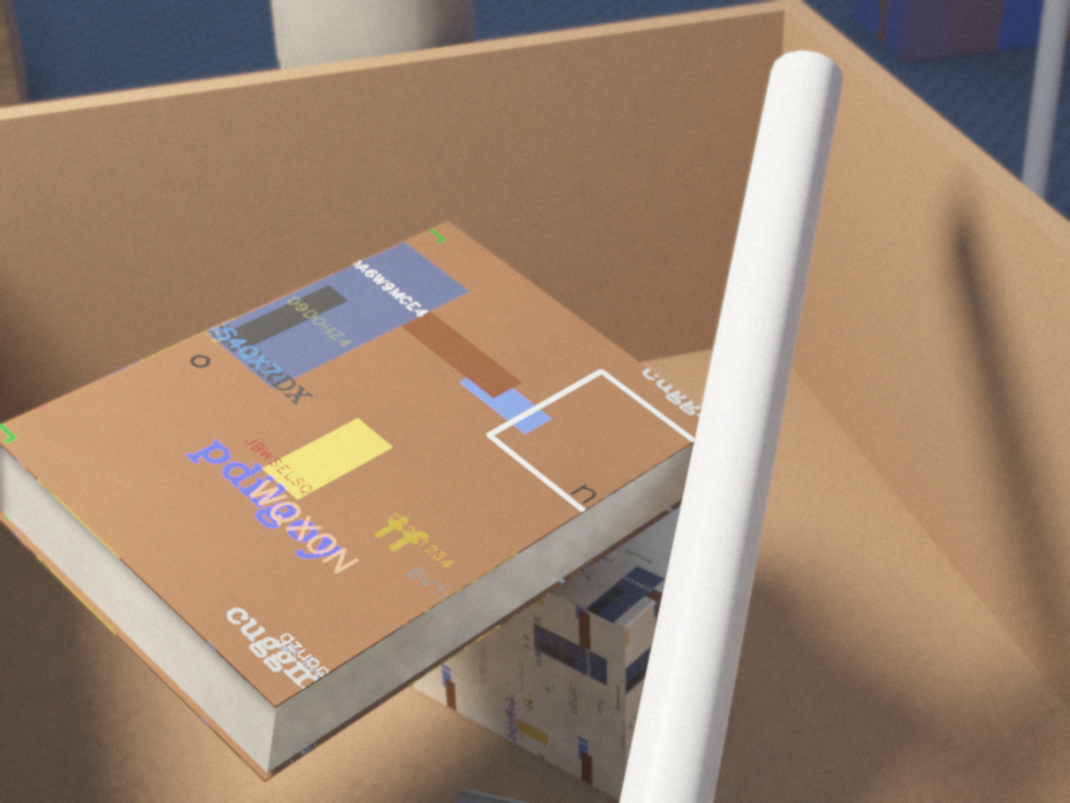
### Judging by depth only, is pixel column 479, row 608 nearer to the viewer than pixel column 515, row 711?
yes

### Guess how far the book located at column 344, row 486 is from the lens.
53.5 cm

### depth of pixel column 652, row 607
60.9 cm

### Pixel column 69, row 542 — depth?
52.2 cm

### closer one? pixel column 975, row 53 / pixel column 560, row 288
pixel column 560, row 288

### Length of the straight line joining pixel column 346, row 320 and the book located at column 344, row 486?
7.5 cm

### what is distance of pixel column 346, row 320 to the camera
59.1 cm

